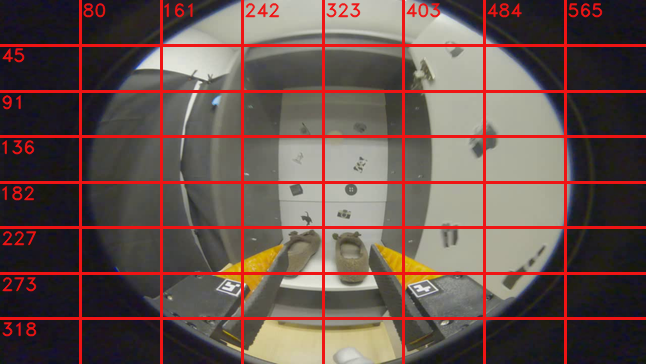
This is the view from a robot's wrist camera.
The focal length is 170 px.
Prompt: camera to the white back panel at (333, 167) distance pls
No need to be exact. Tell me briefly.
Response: Roughly 20 inches from the viewpoint.

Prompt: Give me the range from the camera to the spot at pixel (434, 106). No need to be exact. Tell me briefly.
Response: Maybe 8 inches.

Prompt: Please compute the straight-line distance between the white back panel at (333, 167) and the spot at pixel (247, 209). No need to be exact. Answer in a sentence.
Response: The distance is about 11 inches.

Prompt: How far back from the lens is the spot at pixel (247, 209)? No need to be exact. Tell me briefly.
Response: Roughly 12 inches from the viewpoint.

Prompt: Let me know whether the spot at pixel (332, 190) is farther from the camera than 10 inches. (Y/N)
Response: Y

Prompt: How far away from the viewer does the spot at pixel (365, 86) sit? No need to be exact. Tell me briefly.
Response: 18 inches, roughly.

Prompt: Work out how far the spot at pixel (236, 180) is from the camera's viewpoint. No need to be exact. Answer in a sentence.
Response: That's 11 inches.

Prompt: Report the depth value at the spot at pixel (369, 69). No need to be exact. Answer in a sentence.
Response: The depth is 13 inches.

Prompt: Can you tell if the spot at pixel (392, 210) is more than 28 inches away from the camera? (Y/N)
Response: N

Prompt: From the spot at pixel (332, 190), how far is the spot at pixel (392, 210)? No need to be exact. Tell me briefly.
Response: Just about 7 inches.

